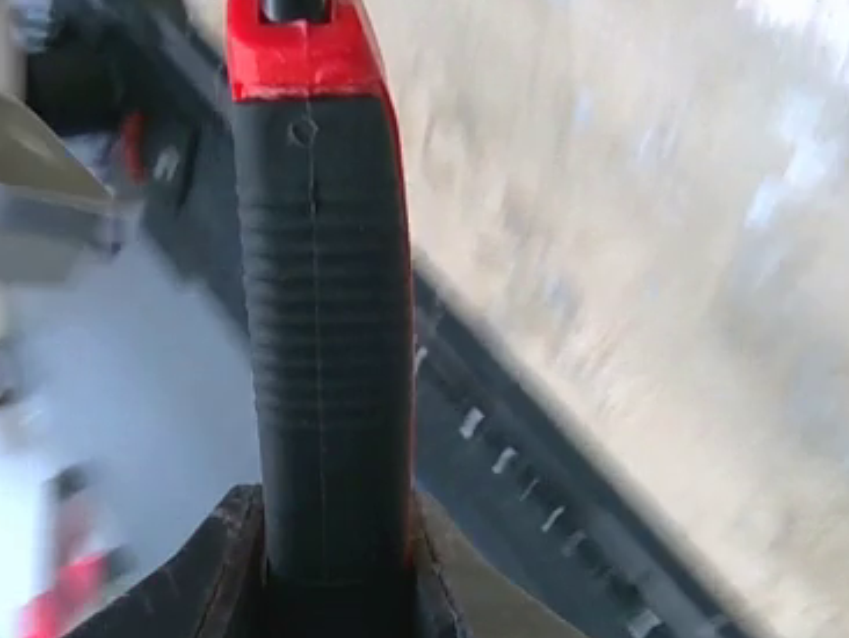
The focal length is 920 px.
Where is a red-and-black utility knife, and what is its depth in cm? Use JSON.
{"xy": [328, 254], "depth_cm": 10.4}
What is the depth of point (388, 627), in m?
0.117
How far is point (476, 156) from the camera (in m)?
0.377
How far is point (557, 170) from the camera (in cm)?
34.5
